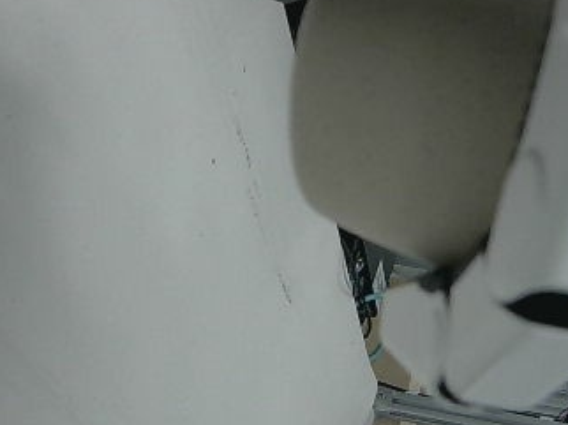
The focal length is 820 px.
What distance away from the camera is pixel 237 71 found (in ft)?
2.06

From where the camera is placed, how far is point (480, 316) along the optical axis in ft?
0.30

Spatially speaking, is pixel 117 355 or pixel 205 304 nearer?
pixel 117 355

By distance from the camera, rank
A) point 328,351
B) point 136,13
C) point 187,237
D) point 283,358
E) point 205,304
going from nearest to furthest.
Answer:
point 136,13, point 187,237, point 205,304, point 283,358, point 328,351

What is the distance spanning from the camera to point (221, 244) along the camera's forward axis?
2.131ft

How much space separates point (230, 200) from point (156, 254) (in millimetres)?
107

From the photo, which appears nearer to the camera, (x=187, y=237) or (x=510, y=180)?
(x=510, y=180)

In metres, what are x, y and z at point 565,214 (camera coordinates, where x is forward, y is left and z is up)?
(0.078, -0.027, 0.000)

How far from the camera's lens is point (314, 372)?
3.025 ft

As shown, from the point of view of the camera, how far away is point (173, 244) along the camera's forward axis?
1.905 ft

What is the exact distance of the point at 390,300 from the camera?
0.13 meters

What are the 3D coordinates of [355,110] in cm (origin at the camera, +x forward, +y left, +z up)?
(10.6, -0.9, 1.3)

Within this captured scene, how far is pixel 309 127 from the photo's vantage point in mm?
111

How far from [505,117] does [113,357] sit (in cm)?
46.6

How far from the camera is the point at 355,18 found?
0.342 ft

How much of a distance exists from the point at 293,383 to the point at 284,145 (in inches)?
10.51

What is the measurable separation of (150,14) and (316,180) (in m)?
0.42

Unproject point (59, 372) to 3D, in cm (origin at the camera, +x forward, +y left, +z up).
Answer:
(48.1, 12.5, -8.9)

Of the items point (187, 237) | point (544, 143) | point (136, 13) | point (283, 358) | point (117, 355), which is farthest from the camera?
point (283, 358)

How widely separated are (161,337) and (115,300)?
0.07 m

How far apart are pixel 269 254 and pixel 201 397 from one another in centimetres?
14.4

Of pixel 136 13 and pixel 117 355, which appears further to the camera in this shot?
pixel 117 355

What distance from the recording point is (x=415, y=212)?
0.11 m
